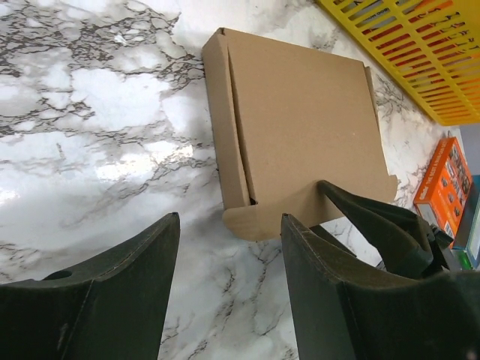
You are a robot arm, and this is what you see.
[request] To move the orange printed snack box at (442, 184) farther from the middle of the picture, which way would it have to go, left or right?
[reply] right
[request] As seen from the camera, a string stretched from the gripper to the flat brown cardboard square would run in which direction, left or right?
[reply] right
